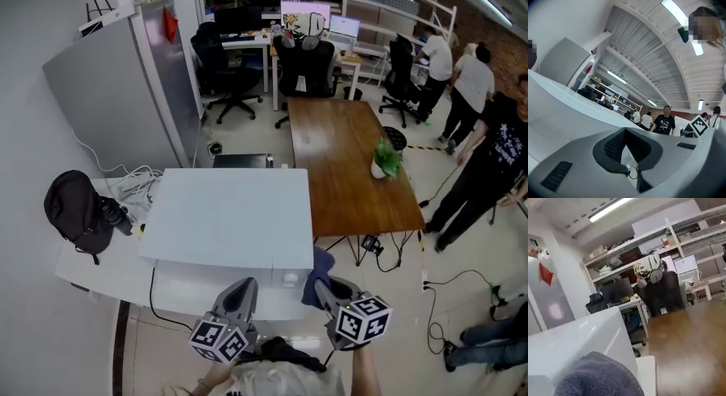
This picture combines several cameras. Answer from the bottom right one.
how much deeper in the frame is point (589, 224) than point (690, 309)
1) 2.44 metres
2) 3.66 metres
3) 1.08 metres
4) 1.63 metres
1
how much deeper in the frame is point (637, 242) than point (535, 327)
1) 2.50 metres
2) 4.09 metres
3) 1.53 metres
1
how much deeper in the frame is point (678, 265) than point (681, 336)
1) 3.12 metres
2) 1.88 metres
2
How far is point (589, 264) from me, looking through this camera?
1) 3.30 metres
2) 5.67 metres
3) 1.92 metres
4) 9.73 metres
1
